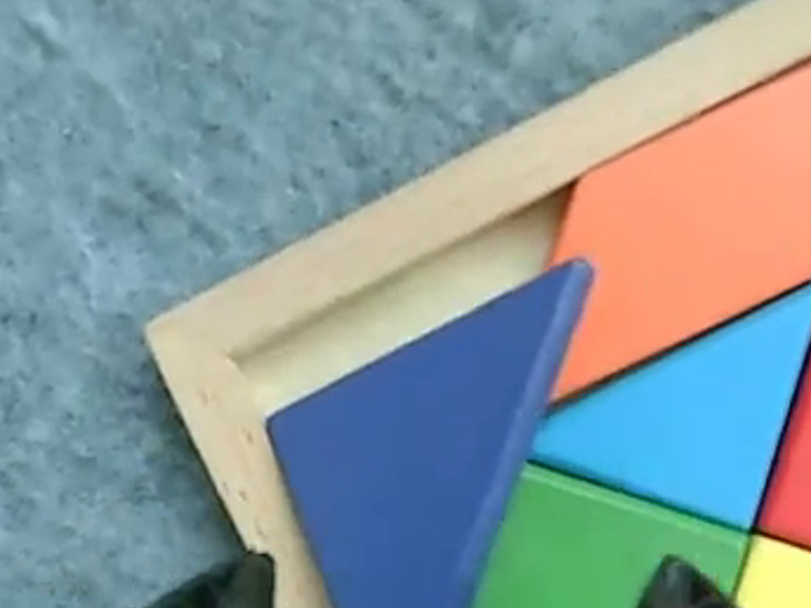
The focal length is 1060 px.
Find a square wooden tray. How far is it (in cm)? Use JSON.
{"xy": [347, 253], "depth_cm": 14.3}
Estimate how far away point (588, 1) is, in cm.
15.0
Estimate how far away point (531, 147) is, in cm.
14.1
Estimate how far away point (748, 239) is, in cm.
13.8
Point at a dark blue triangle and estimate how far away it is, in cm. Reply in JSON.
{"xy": [418, 467], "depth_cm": 13.7}
